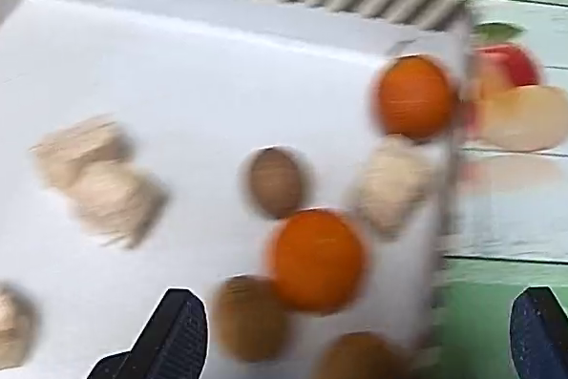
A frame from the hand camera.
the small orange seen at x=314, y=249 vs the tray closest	The small orange
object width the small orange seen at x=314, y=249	28 mm
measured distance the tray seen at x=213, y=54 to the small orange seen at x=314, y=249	112 mm
